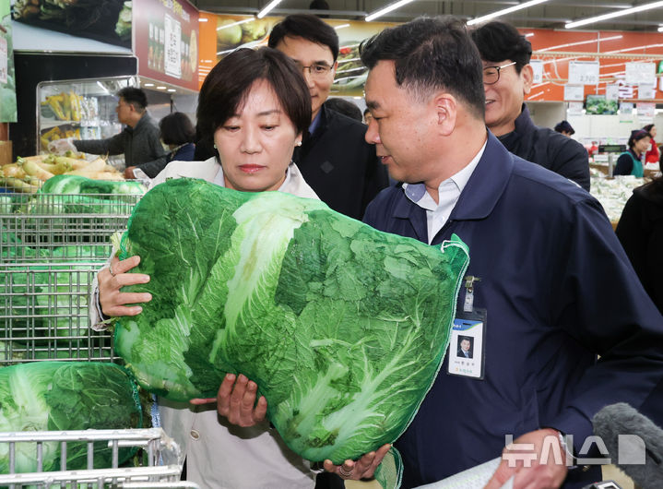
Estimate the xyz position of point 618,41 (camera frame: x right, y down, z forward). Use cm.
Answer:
(752, -533, 1725)

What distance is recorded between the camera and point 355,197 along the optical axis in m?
2.29

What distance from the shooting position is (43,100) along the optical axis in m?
6.25

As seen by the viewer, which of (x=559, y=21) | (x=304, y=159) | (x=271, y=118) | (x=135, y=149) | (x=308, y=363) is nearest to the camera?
(x=308, y=363)

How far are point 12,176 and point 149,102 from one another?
704cm

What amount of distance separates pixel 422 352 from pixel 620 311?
0.36 meters

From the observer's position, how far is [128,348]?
1.07 m

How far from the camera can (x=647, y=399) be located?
1086 millimetres

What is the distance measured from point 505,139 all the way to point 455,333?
1.78 m

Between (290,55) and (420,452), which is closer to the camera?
(420,452)

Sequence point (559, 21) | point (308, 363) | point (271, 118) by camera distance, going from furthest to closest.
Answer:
point (559, 21) > point (271, 118) > point (308, 363)

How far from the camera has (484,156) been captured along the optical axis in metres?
1.30

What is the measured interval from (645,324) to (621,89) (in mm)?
16049

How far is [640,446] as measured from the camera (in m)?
0.70

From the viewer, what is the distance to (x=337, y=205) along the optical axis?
2.27 metres

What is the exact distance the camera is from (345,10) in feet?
53.5

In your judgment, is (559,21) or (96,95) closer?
(96,95)

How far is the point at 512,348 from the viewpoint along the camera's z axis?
118 cm

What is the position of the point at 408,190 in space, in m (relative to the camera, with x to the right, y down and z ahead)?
(0.17, -0.12, 1.41)

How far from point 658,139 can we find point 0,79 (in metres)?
15.3

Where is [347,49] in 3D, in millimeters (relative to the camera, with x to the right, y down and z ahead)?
(345, -4289, 14461)

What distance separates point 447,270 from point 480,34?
74.5 inches

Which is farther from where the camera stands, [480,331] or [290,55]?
[290,55]
